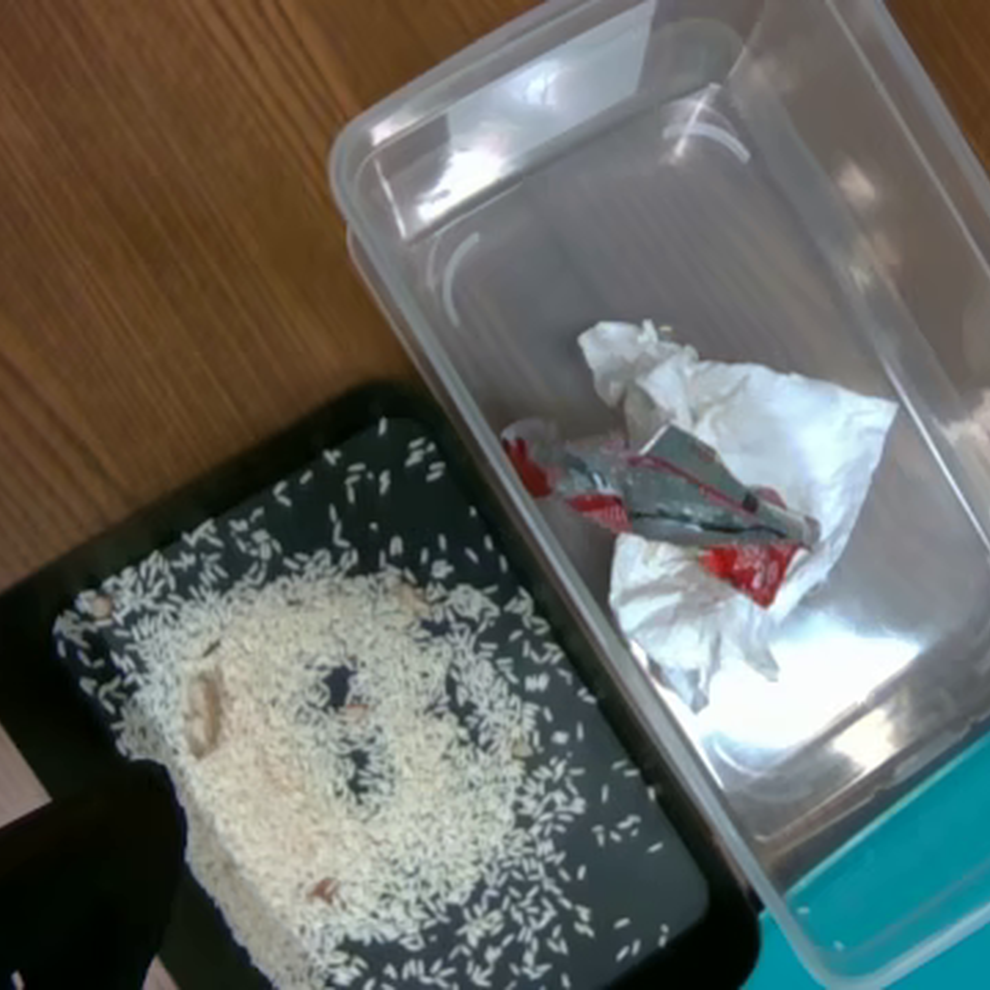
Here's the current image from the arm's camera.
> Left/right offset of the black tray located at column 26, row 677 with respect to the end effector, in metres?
Looks like 0.224 m to the left.
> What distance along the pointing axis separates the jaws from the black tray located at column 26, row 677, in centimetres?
Close to 20.2 cm.
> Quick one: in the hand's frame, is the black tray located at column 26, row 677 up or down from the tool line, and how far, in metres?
Shift 0.138 m down.
